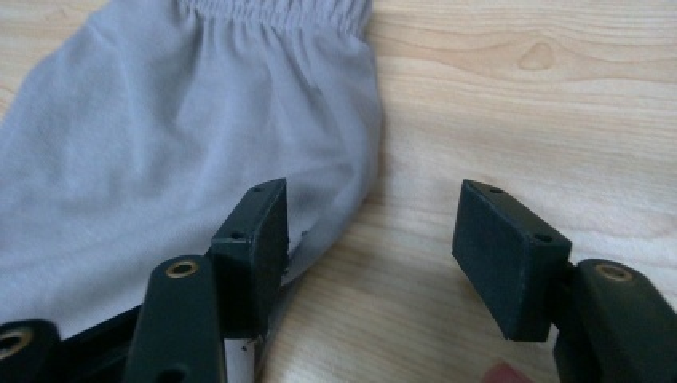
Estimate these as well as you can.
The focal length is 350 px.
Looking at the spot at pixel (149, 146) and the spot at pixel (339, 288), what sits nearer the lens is the spot at pixel (339, 288).
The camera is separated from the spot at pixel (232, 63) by 164 millimetres.
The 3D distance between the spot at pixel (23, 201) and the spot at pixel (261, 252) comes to 153 millimetres.
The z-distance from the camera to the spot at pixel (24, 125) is 163 millimetres.
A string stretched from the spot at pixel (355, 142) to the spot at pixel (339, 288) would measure 50 millimetres.
